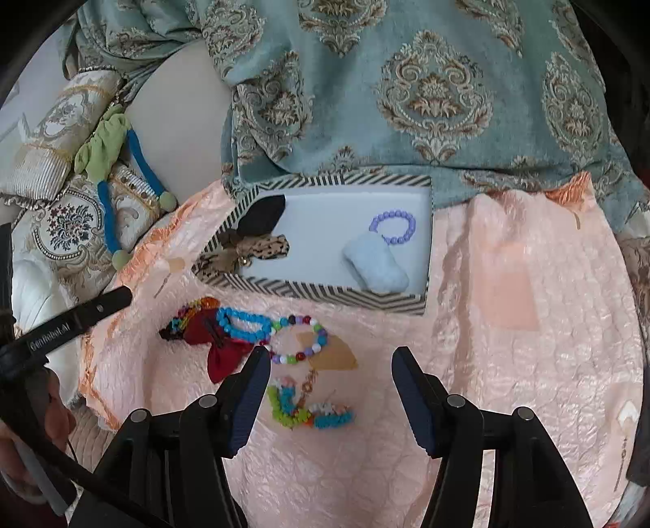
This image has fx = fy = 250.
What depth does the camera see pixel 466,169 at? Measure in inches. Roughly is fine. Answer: 14 in
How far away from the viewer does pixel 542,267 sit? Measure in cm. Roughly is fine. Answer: 23 cm
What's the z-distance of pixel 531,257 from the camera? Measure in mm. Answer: 242 mm
